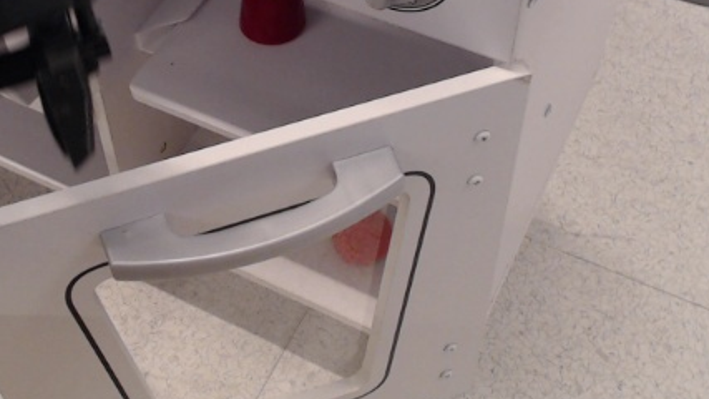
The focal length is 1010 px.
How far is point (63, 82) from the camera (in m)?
0.341
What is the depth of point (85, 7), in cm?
34.1
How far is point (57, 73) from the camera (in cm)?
33.8
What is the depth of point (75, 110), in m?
0.350
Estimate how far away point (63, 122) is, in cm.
35.1
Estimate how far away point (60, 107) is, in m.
0.347
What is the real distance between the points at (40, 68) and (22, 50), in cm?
1.4
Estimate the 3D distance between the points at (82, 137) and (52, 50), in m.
0.037
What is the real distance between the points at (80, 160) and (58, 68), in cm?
4.5
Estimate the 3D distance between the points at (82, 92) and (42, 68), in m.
0.016
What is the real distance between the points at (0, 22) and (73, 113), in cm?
4.2
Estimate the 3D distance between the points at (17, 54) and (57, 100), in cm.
2.1
